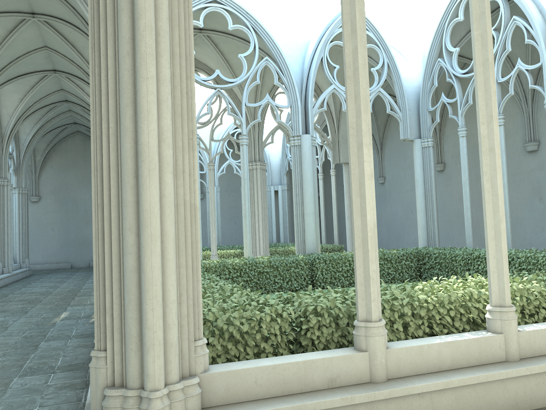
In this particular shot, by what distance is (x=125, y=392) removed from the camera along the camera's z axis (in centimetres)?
291

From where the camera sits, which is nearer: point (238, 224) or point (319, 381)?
point (319, 381)

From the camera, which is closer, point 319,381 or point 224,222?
point 319,381

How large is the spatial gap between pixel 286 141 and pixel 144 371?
15.2 metres

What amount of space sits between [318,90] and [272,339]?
50.6 feet

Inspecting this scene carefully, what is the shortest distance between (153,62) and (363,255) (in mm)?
2068

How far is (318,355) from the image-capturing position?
11.6 ft

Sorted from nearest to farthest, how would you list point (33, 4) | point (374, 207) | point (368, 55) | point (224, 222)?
point (374, 207) < point (33, 4) < point (368, 55) < point (224, 222)

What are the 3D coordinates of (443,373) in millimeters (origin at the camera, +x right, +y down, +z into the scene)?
(1333, 1320, 3699)

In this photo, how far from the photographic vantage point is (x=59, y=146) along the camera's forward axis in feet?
88.2

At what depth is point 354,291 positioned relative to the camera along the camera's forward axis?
4839 mm

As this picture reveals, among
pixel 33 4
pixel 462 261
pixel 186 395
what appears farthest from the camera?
pixel 33 4

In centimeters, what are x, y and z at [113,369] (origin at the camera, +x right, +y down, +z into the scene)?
(-102, 105, 302)

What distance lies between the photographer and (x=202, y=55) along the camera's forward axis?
16165 mm

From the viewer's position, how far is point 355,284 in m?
3.70

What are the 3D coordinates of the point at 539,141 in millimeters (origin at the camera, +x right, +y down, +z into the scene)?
(8485, -2013, 15064)

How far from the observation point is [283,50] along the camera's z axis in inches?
536

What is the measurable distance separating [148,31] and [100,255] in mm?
1470

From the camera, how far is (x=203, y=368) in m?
3.22

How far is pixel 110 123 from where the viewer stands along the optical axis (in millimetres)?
3085

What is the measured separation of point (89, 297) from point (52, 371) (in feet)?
24.7

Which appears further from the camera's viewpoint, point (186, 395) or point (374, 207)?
point (374, 207)

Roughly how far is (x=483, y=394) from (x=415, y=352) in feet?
2.03
